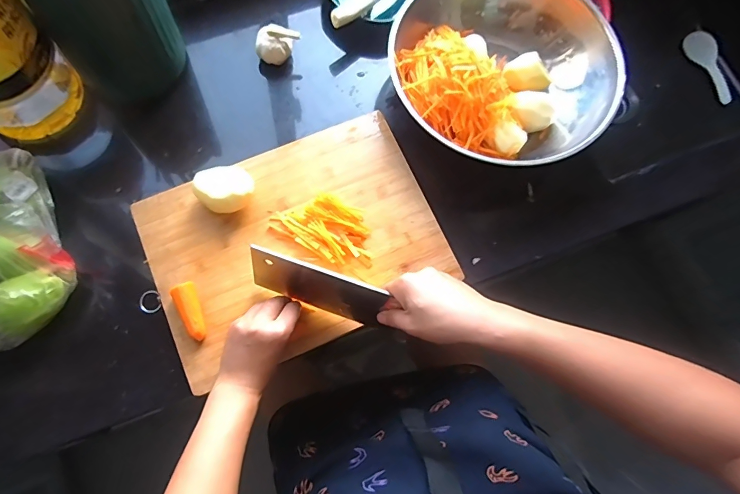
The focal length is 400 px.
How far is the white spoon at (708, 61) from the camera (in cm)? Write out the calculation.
Opposite edges: (684, 37), (732, 100)
Actual size across the line of sight ≈ 16.6 cm
Size in pixels = sqrt((732 - 684)^2 + (100 - 37)^2) = 79 px
Depth = focal length * actual size / size in pixels = 400 * 16.6 / 79 = 84.1 cm
